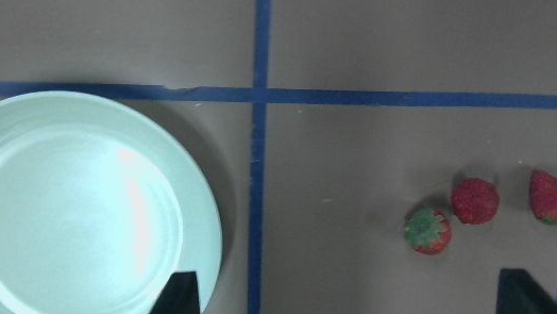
**Question:** Distance from the end of the fingers to the plate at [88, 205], please. Round it. Tell me briefly.
**Answer:** Estimated at 10 inches.

